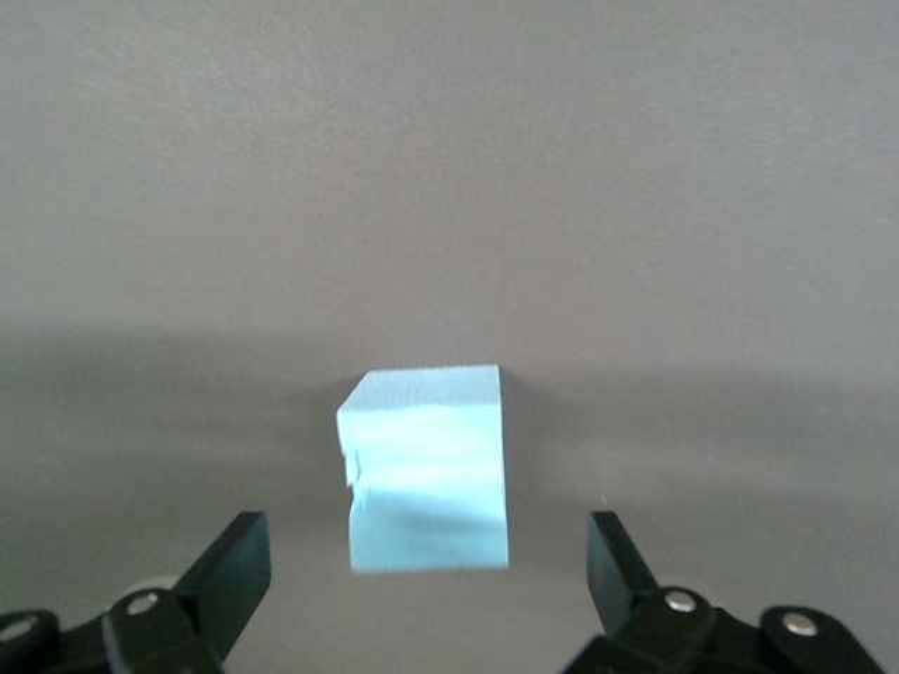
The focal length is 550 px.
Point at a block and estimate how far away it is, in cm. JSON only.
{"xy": [429, 471], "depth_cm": 18.7}
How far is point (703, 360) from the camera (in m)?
0.240
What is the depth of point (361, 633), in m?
0.268
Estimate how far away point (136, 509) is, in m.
0.257
